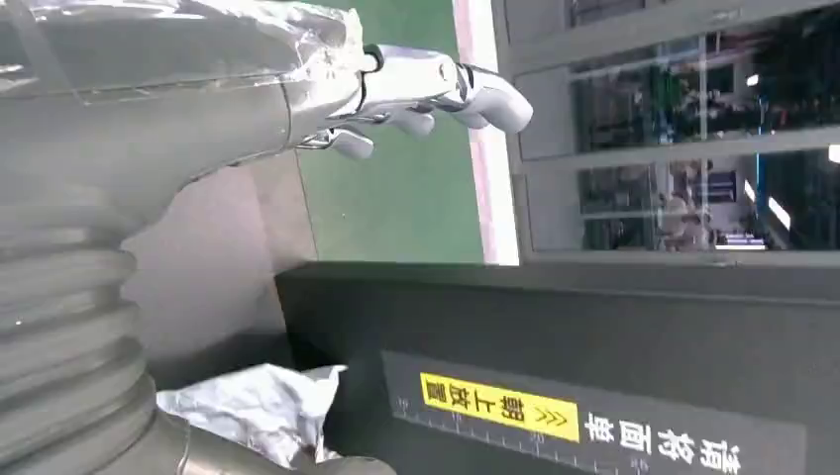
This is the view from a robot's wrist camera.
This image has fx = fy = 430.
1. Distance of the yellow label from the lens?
Approx. 22.4 cm
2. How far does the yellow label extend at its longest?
Approx. 9.1 cm
